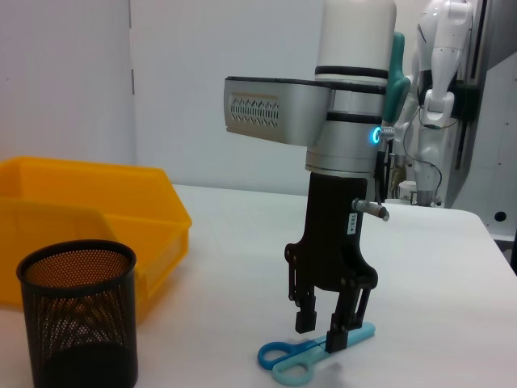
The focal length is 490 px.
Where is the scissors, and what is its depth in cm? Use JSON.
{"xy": [304, 355], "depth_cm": 42.1}
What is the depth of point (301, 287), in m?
0.395
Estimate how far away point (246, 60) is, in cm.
82.5
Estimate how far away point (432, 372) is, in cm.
41.7
